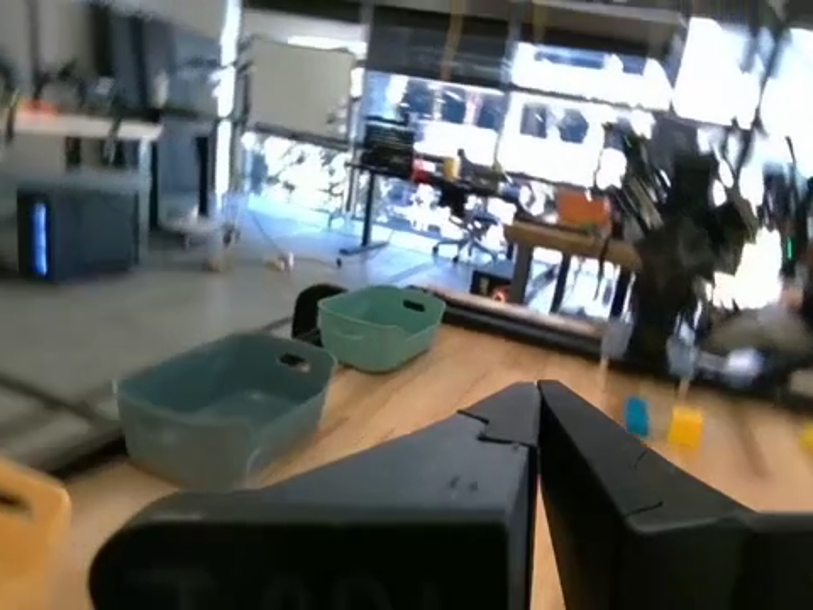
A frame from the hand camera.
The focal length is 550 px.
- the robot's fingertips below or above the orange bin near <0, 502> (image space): above
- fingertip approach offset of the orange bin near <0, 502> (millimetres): 125
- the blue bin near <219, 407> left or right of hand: left
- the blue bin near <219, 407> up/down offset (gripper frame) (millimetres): down 180
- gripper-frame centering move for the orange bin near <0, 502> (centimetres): left 25.1; down 12.7
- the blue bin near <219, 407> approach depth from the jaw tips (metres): 0.311
